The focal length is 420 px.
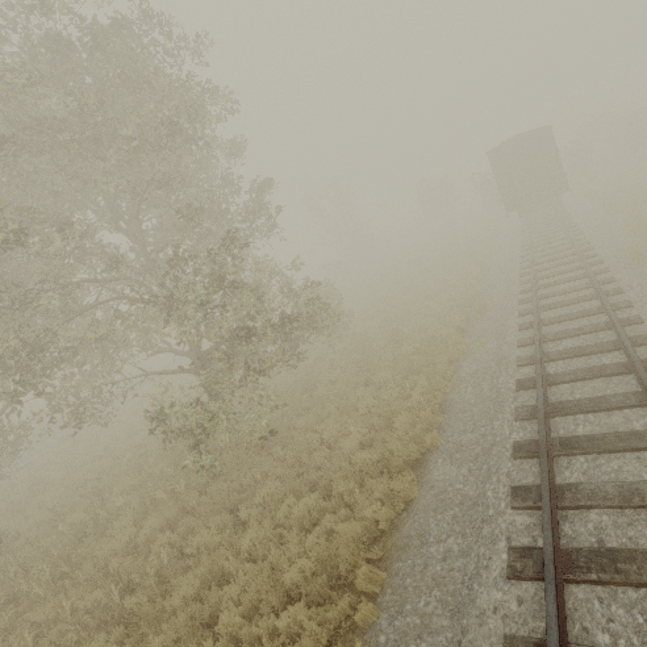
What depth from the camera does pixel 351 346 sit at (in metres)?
16.7

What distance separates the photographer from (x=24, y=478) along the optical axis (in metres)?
16.4

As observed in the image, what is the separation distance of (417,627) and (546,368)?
5678mm

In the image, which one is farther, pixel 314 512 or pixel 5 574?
pixel 5 574

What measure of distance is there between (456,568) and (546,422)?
113 inches

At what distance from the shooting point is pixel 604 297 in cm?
1013

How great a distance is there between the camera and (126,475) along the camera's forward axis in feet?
42.4

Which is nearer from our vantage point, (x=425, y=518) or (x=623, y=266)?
(x=425, y=518)

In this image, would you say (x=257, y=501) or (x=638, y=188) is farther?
(x=638, y=188)

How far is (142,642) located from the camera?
685 cm

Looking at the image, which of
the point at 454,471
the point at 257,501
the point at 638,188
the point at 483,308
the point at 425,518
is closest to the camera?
the point at 425,518

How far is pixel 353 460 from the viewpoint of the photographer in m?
8.99

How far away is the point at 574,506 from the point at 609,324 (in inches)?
216

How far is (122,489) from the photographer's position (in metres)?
12.1

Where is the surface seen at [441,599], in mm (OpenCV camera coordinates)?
(1377, 3201, 5109)

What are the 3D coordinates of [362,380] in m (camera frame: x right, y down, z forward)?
(1.18, 1.70, 12.84)

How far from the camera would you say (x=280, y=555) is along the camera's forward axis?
740 centimetres

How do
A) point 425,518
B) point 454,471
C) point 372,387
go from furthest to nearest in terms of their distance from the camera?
point 372,387, point 454,471, point 425,518

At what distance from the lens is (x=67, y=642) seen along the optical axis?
6890 mm

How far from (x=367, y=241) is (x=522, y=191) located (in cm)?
1863

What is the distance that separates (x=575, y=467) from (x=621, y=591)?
1.88 metres
